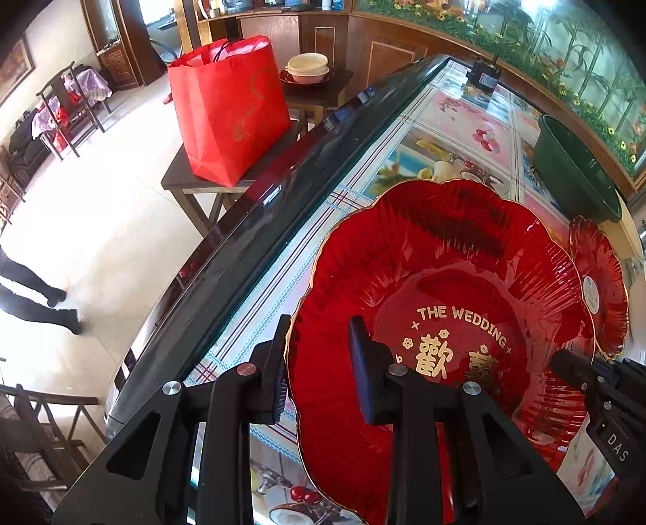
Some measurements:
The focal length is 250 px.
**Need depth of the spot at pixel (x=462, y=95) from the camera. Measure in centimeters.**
27.8 cm

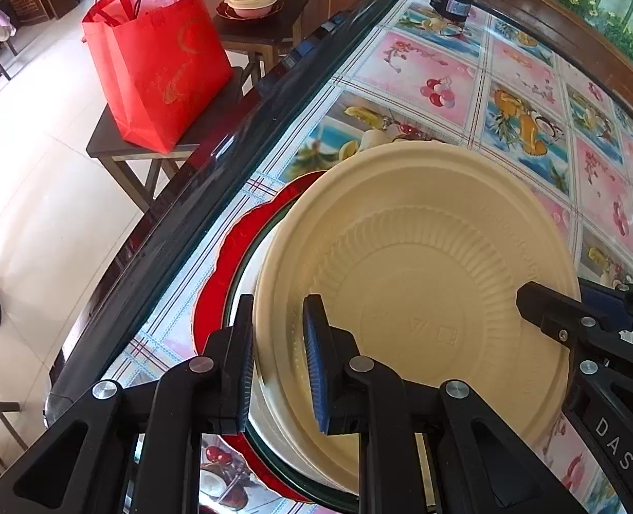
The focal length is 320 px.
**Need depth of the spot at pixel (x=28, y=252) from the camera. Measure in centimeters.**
90.1 cm

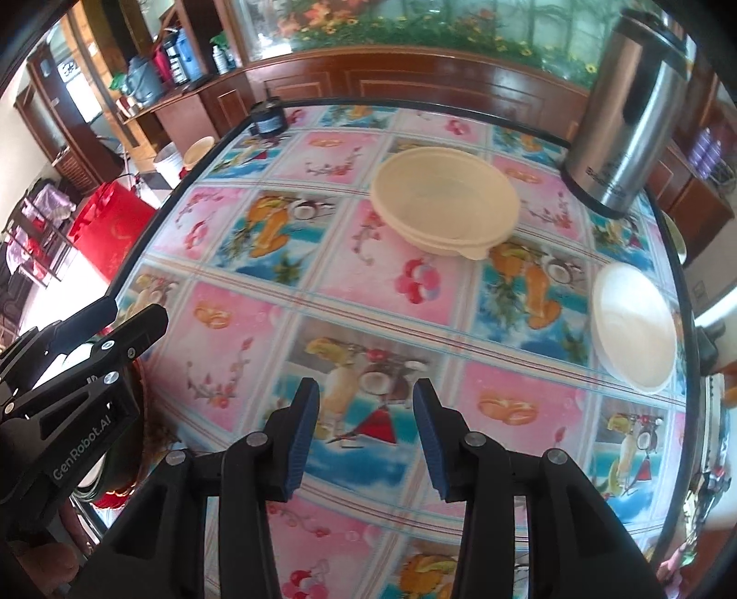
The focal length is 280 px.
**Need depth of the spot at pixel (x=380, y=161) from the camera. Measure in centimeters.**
33.2 cm

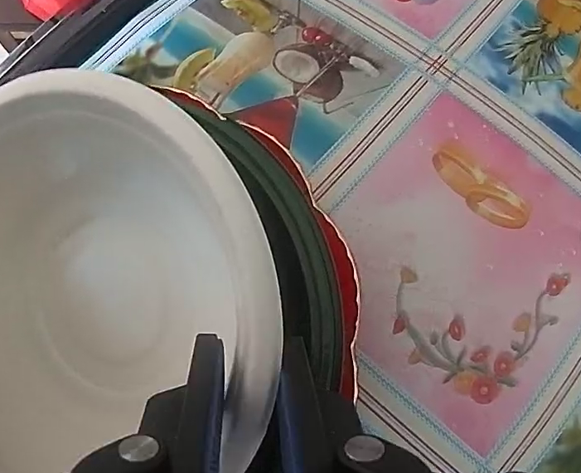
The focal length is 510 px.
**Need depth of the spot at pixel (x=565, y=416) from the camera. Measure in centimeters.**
19.1 cm

